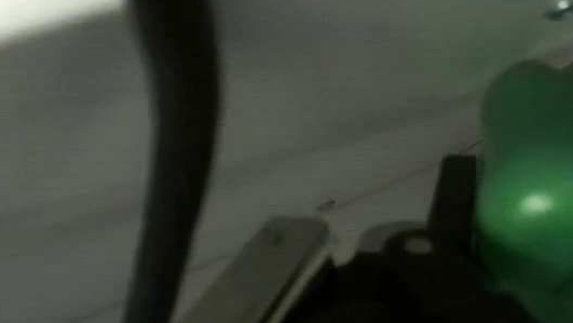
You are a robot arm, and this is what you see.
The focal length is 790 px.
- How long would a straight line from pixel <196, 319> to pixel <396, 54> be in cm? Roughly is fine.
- The distance from pixel <196, 319> to pixel <396, 54> is 5cm.
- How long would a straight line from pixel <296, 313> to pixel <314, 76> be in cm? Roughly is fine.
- The distance from pixel <296, 313> to pixel <314, 76> is 3cm.
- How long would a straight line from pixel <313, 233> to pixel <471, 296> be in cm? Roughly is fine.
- The distance from pixel <313, 233> to pixel <471, 296> is 3cm.
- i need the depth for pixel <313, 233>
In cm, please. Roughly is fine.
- The camera is separated from pixel <313, 233> by 13cm.
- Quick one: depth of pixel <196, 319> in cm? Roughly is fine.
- From the viewpoint of this photo, pixel <196, 319> is 11cm away.
